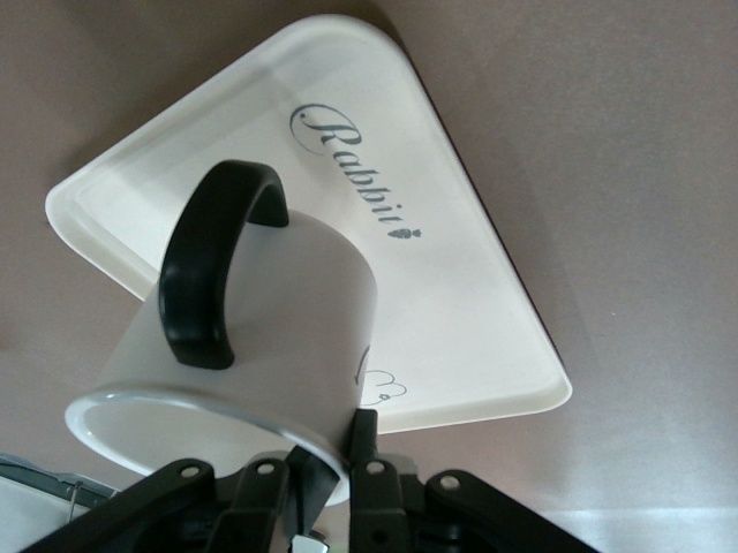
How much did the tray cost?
The photo can't show what the tray cost.
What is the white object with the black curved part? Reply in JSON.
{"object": "mug"}
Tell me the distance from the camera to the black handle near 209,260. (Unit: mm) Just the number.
113
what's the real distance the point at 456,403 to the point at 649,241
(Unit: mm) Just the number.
200
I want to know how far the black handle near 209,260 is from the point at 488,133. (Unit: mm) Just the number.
134
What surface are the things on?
They are on a plain, smooth, brownish-grey surface.
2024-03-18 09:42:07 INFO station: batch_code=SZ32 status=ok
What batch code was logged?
Batch code SZ32
